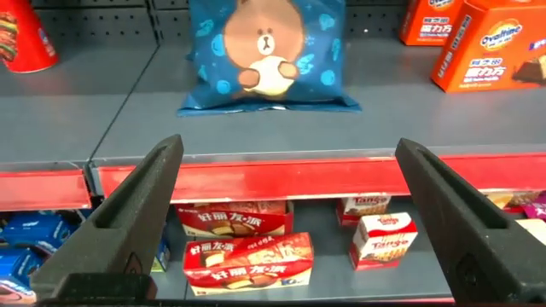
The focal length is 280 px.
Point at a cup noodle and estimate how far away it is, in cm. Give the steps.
Position in the image: (245, 218)
Edge pixels: (180, 221), (292, 217)
Span in the image = √((292 − 180)² + (221 − 217)²) = 112 px
Real span ≈ 24.8 cm
Depth = focal length × real span ÷ span in the image = 280 × 24.8 ÷ 112 = 62.0 cm
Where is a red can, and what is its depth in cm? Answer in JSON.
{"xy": [29, 55], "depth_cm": 39.3}
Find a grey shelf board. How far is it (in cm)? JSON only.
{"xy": [61, 101], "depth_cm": 35.2}
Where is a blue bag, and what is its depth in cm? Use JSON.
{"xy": [268, 54], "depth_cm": 29.3}
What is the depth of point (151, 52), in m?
0.452
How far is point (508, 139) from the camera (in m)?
0.283
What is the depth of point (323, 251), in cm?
62.4
